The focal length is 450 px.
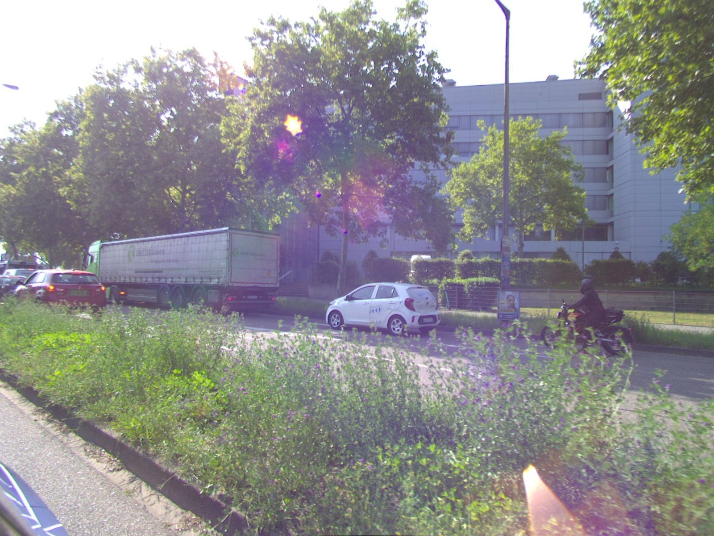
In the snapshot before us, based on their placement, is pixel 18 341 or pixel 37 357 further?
pixel 18 341

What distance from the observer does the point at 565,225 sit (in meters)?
40.2

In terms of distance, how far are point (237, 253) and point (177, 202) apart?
17.4 metres

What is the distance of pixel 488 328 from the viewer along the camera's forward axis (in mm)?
13436

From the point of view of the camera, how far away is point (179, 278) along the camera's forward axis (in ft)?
66.3

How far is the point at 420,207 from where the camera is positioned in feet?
58.2

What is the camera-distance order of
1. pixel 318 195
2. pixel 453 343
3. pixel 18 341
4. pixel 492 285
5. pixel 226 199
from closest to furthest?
pixel 18 341 < pixel 453 343 < pixel 318 195 < pixel 492 285 < pixel 226 199

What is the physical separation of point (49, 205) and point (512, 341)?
125 feet

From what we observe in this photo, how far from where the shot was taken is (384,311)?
12.5m

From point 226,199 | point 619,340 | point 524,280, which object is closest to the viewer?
point 619,340

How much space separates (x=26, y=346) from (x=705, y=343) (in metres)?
13.6

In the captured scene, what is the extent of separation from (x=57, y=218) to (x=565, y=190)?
39.6m

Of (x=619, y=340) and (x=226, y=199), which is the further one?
(x=226, y=199)

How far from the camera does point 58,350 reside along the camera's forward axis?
696 cm

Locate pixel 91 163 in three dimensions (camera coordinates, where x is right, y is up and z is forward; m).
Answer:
(-15.70, 5.98, 26.82)

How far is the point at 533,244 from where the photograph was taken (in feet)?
176

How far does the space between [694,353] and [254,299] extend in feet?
48.7

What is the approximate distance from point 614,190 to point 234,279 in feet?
181

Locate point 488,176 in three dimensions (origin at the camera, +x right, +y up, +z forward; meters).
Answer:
(10.66, 7.17, 35.69)

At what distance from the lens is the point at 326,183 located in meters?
23.8

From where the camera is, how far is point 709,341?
32.4ft

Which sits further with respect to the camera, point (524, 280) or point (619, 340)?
point (524, 280)

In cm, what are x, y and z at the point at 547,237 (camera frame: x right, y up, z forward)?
(2638, 401, 6063)
